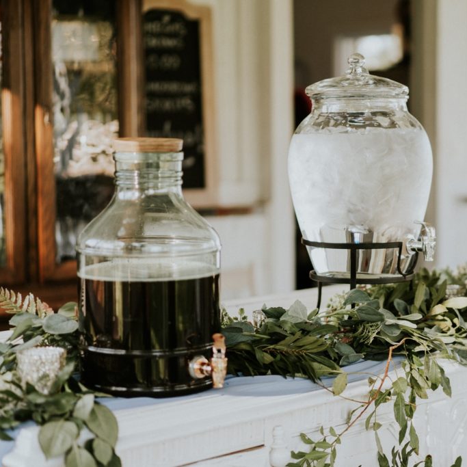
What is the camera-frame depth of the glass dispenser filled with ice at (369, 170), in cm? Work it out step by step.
Edges: (353, 54), (360, 283)
Actual size parallel to the image plane ≈ 36.5 cm
Apparent size = √((360 − 353)² + (283 − 54)²) = 229 px
Focal length ≈ 760 px
Distance = focal length × actual size ÷ apparent size = 760 × 36.5 ÷ 229 = 121.1 cm
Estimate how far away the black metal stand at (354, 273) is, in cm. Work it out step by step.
Edges: (309, 276), (418, 252)
Actual size parallel to the image plane ≈ 17.9 cm
Apparent size = √((418 − 309)² + (276 − 252)²) = 112 px
Distance = focal length × actual size ÷ apparent size = 760 × 17.9 ÷ 112 = 121.5 cm
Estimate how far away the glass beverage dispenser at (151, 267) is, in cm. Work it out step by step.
Edges: (144, 137), (154, 396)
Actual size parallel to the image plane ≈ 31.8 cm
Apparent size = √((154 − 144)² + (396 − 137)²) = 259 px
Distance = focal length × actual size ÷ apparent size = 760 × 31.8 ÷ 259 = 93.3 cm
